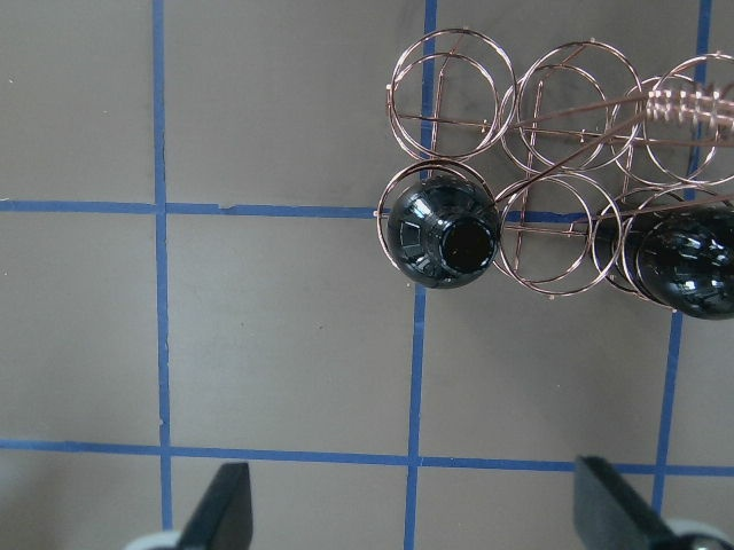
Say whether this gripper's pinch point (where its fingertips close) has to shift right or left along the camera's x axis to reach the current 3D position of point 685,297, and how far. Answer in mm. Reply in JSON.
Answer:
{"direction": "right", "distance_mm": 186}

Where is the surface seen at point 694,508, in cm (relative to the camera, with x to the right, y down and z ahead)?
(31.3, 23.2, 51.5)

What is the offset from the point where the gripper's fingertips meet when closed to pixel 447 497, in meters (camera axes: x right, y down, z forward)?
(0.062, 0.163, 0.362)

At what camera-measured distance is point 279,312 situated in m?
0.502

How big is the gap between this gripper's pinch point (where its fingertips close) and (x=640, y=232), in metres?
0.288

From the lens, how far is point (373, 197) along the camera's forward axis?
48.5 cm

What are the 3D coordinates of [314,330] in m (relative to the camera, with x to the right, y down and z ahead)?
(-0.056, 0.056, 0.504)

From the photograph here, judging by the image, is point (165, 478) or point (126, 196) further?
point (165, 478)

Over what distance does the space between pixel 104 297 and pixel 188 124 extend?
0.183 m

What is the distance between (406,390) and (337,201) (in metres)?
0.191

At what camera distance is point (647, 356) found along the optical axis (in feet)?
1.628

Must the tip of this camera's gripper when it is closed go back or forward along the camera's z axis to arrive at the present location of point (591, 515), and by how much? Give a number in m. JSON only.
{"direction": "back", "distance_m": 0.025}

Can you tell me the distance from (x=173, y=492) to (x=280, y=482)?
0.357 feet

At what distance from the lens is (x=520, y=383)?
19.83 inches

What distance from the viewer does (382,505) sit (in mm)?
525

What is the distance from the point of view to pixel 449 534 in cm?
52.7

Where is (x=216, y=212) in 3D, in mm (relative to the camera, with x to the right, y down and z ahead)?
(-146, -55, 492)

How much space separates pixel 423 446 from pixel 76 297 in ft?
1.194

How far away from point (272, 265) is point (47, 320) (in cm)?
22.7

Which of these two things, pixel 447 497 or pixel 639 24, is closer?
pixel 639 24

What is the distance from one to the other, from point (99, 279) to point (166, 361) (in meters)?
0.101

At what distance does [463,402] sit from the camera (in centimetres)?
50.8

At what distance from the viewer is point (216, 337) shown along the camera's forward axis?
0.508 m

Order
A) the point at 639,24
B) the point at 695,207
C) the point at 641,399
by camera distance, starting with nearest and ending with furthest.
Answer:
the point at 695,207 < the point at 639,24 < the point at 641,399

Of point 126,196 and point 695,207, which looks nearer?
point 695,207

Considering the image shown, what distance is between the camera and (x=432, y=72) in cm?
46.9

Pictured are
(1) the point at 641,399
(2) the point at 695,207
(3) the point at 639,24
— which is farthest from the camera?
(1) the point at 641,399
